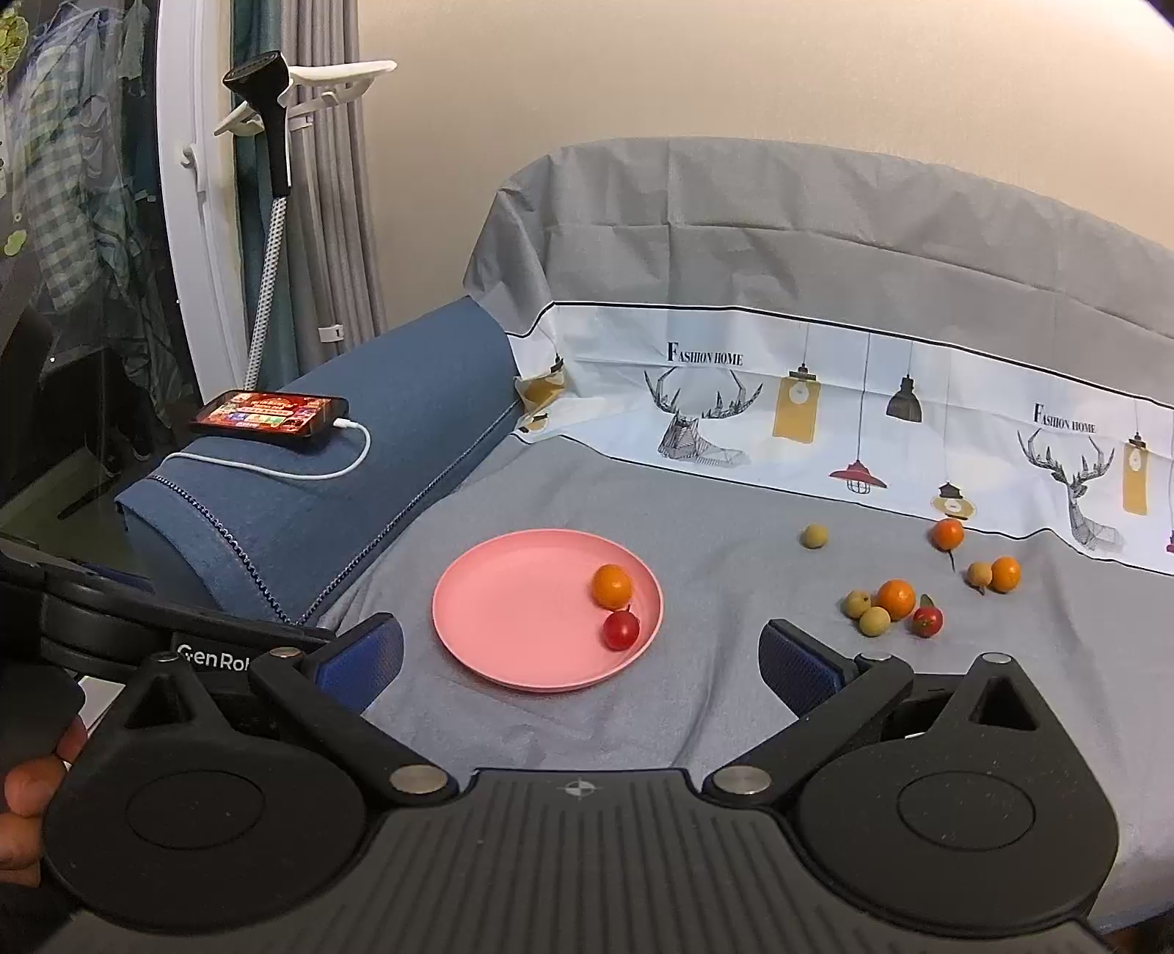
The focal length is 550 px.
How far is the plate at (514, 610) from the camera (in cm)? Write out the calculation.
Actual span ≈ 20.2 cm
Opposite edges: (431, 610), (663, 610)
Span in the image = 663 − 431 = 232 px
Distance from the camera = focal length × actual span ÷ span in the image = 550 × 20.2 ÷ 232 = 47.9 cm
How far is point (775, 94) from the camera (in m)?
0.704
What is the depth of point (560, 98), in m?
0.831
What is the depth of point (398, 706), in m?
0.396
